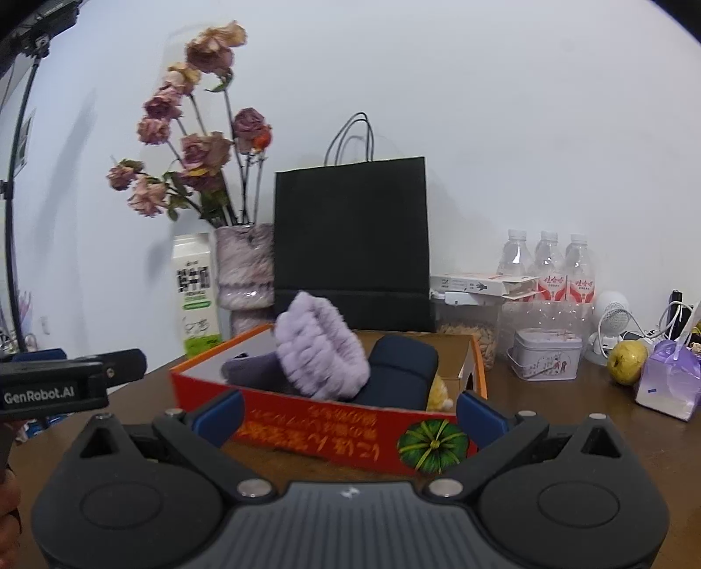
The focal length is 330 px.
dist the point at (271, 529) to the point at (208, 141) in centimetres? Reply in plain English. Going straight from the point at (271, 529) to the point at (208, 141) covers 51.4 cm.
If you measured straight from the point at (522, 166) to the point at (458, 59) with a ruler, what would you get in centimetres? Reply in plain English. A string stretched from the point at (522, 166) to the point at (458, 59) would measure 24.8 cm.
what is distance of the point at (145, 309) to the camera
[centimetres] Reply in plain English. The distance from the camera to the point at (145, 309) comes out to 77.8 cm.
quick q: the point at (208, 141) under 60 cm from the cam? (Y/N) Y
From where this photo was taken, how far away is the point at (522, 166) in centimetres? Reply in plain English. The camera sees the point at (522, 166) at a depth of 48.4 cm.
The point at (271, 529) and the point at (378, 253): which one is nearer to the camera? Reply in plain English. Of the point at (271, 529) and the point at (378, 253), the shallower in depth is the point at (271, 529).
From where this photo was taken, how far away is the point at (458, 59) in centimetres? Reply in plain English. The scene depth at the point at (458, 59) is 45.8 cm.
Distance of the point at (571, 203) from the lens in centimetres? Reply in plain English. Looking through the camera, the point at (571, 203) is about 47.1 cm away.
